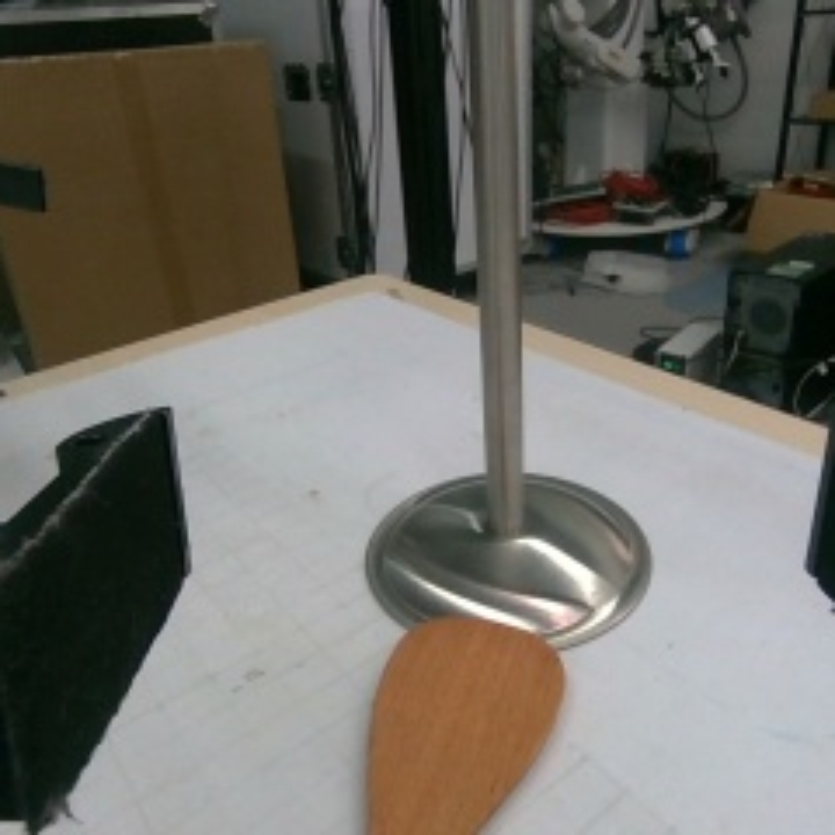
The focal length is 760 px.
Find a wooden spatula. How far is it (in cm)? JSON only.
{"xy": [471, 687], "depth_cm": 31.0}
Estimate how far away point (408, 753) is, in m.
0.28
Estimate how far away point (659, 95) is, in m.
3.37
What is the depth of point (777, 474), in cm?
44.1
